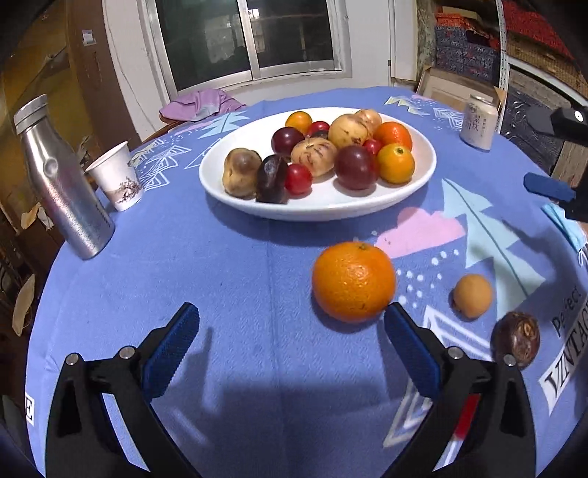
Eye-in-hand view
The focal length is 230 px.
Quick one: the white plate located at <320, 210> or the paper cup located at <116, 177>, which is farther out from the camera? Answer in a sentence.
Answer: The paper cup is the farther one.
I need to know: is the small tan fruit located at <472, 296> nearer the camera than the purple cloth located at <202, 105> is? Return a boolean.
Answer: True
Judging from the image, how far is the small tan fruit located at <472, 296> from the white plate located at <320, 210>, in cm? A rough figure will do. Tell me briefly.
Answer: Roughly 11 cm in a straight line.
depth of the point at <354, 307>
Measure in cm. A rough figure will do. Tell me briefly.
Answer: Approximately 10 cm.
Does the point at <137, 278> fall at a range of less than 30 cm from the camera? Return a boolean.
Answer: True
I'm trying to figure out if the point at <347, 92> or the point at <353, 63> is closer to the camera. Which? Tell me briefly.
Answer: Going with the point at <347, 92>.
Camera-to-point at <315, 158> range, in cm? A rough figure will do. Tell me briefly.
Answer: Somewhere near 19 cm.
